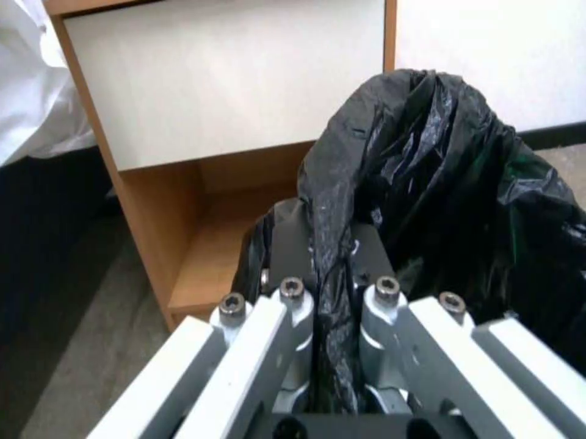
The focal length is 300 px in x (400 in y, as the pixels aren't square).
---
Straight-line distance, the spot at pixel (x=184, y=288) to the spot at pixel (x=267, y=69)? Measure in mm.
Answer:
348
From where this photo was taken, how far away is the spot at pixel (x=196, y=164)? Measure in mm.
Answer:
705
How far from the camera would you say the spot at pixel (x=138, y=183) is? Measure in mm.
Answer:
456
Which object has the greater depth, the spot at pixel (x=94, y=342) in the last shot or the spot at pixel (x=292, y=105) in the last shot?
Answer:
spot at pixel (x=94, y=342) in the last shot
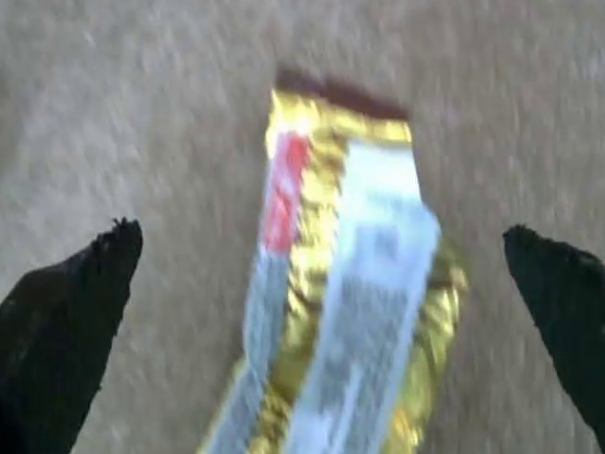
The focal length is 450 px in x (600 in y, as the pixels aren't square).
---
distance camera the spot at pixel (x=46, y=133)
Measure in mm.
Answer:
215
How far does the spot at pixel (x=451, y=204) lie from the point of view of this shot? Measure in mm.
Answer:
193
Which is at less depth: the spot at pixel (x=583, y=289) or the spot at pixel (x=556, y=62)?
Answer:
spot at pixel (x=583, y=289)
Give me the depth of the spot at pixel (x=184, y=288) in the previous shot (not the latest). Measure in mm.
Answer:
552
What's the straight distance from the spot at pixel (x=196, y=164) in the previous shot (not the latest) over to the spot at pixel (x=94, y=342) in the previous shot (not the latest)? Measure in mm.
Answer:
346
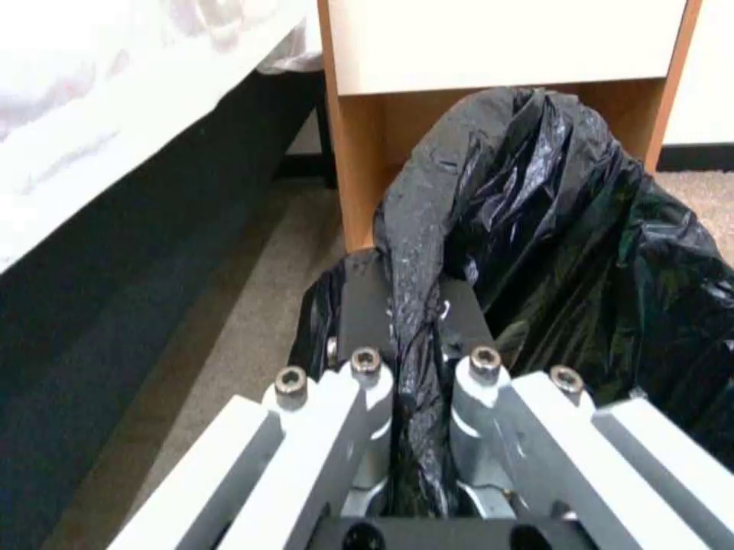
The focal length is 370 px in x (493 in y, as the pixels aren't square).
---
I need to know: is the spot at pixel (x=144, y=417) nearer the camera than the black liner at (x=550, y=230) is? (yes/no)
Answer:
No
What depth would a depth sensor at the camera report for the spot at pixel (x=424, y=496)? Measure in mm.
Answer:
92
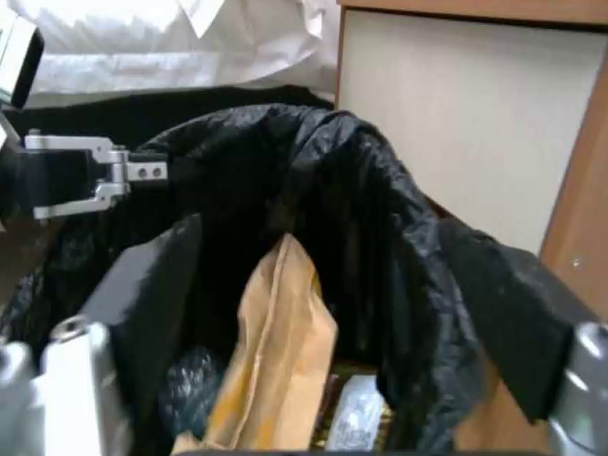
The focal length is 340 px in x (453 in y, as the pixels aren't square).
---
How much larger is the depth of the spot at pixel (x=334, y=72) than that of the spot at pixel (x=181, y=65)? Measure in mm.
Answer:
108
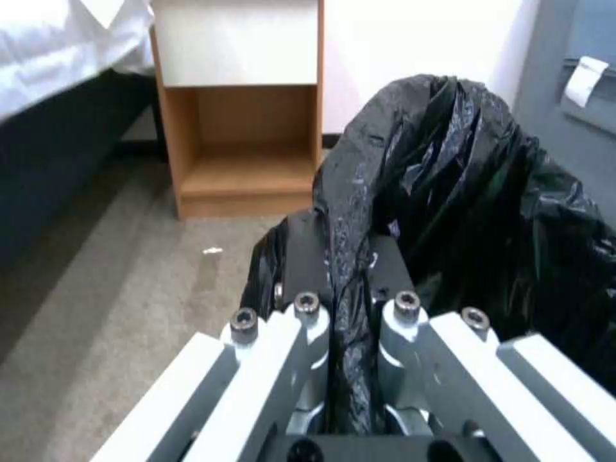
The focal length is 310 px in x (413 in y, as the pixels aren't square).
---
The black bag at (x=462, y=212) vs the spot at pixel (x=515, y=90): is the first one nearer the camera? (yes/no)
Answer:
Yes
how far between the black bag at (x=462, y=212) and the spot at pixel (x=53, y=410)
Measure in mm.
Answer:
626
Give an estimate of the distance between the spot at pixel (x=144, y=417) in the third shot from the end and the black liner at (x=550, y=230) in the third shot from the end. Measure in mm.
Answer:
579
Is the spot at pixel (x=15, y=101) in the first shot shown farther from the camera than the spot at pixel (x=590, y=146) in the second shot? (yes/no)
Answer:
Yes
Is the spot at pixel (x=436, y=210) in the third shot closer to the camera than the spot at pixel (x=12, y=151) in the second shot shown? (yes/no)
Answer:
Yes
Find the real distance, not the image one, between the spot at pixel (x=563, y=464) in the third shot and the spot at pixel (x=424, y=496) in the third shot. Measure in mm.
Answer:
36
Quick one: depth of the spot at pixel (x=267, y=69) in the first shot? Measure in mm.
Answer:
353
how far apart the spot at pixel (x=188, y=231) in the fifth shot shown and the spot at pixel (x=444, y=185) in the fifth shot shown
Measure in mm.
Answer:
779
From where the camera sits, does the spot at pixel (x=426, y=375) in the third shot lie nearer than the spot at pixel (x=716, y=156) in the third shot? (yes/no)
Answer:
Yes
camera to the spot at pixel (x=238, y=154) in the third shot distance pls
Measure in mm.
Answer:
448
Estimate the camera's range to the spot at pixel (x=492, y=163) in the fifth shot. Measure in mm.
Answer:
165
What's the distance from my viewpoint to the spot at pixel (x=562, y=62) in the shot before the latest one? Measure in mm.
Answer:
255
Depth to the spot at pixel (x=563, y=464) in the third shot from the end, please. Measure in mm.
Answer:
67
